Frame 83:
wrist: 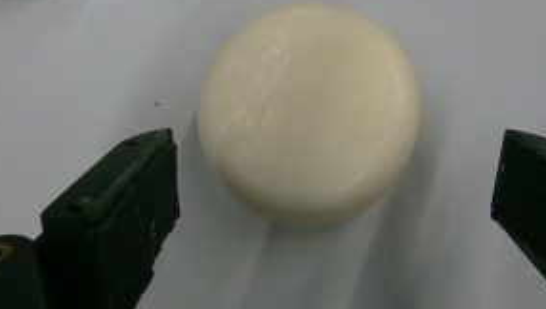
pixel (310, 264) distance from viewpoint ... 142 millimetres
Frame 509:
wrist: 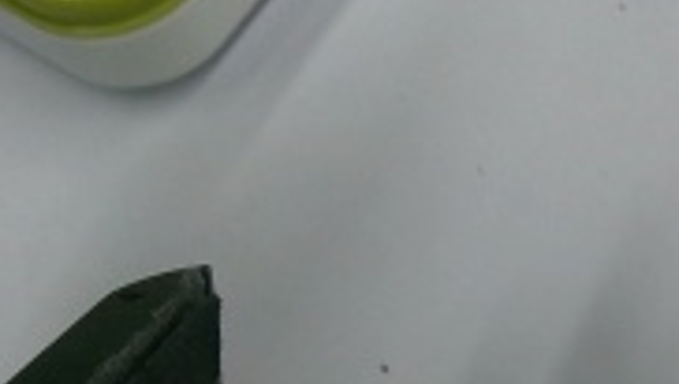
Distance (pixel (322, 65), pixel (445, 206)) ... 44 millimetres
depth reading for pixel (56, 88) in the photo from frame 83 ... 171 millimetres
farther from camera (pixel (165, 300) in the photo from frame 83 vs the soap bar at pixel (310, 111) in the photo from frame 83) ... pixel (165, 300) in the photo from frame 83
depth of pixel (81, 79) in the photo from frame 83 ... 170 millimetres
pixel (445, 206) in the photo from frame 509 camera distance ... 171 millimetres
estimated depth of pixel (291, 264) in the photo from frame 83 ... 143 millimetres
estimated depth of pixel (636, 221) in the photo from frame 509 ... 163 millimetres
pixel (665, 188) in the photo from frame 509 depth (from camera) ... 165 millimetres
